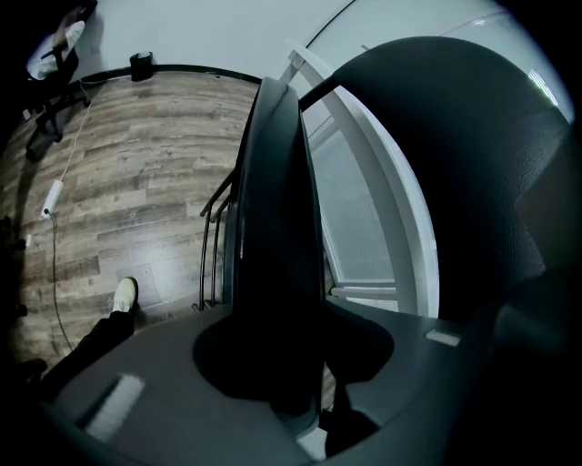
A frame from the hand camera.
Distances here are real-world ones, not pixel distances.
[request] I'd like to know the distance between point (349, 109) and point (174, 147). A rough figure will do.
[reply] ~986mm
[request] does the camera sit more than 700mm from point (340, 191)
[reply] yes
[request] What's the range from the camera to point (174, 147)? A rough figure will do.
[reply] ~633mm
[request] What is the distance between the camera and point (343, 122)? A rough figure will do.
[reply] ~251mm
[request] How far away from the viewer does point (221, 126) sit? A rough figure will do.
[reply] ~849mm
[request] how far point (195, 209) from point (343, 122)
A rough figure will do.
[reply] ~767mm
